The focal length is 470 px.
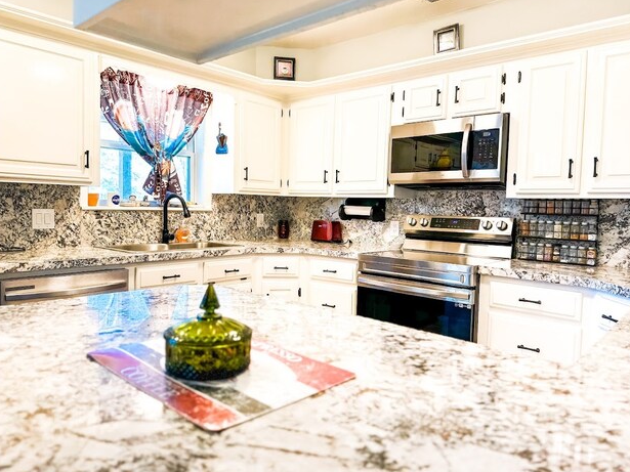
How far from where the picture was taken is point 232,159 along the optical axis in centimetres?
378

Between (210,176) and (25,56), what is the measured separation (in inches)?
64.2

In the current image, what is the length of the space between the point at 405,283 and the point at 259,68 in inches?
97.1

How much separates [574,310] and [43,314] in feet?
7.82

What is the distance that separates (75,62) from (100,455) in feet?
9.19

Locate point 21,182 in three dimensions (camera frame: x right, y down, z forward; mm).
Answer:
(-1685, -305, 2713)

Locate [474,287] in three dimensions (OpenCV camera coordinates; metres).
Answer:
(0.93, 0.30, 2.73)

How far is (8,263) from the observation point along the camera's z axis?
2.29 meters

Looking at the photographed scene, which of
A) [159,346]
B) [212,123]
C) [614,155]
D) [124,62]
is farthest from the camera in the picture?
[212,123]

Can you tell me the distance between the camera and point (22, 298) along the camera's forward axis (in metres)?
2.31

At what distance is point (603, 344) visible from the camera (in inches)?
42.8

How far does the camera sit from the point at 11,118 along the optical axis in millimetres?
2558

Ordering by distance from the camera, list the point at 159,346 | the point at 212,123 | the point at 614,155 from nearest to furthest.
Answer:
the point at 159,346 → the point at 614,155 → the point at 212,123

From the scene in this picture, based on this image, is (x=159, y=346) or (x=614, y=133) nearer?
(x=159, y=346)

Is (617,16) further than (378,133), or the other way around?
(378,133)

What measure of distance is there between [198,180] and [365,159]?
1.44 m

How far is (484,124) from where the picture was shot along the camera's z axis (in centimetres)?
299

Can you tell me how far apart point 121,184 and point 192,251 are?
93 cm

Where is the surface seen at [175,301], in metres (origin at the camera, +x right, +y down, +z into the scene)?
(-0.45, 0.21, 1.54)

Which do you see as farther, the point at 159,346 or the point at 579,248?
the point at 579,248

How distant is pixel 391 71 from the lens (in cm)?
337

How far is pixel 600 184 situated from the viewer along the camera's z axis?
103 inches

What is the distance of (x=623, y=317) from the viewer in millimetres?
1404
